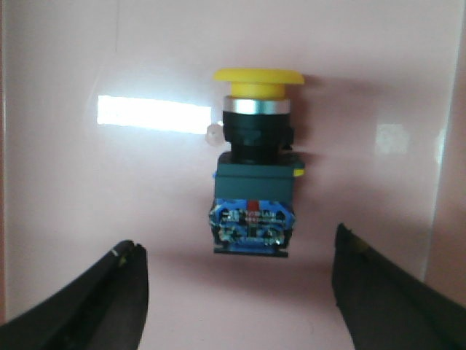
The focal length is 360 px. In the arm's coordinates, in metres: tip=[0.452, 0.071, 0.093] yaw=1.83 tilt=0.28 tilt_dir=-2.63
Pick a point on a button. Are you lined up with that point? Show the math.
Button: at (253, 175)
Where the gripper would land: (245, 234)
Gap right in the picture ~ 0.004 m
Gap up in the picture ~ 0.026 m
Picture right, in the arm's axes = (cos(yaw), sin(yaw)) = (cos(1.83), sin(1.83)) = (-0.256, 0.967)
Picture up, in the arm's axes = (-sin(yaw), cos(yaw)) = (-0.967, -0.256)
Move = gap right * picture right + gap up * picture up = 0.004 * (-0.256, 0.967) + 0.026 * (-0.967, -0.256) = (-0.026, -0.003) m
Target = tip + move = (0.452, 0.071) + (-0.026, -0.003) = (0.426, 0.068) m
Length of the move = sqrt((-0.026)**2 + (-0.003)**2) = 0.026 m
Lined up (within 0.02 m)? 0.026 >= 0.02, so no
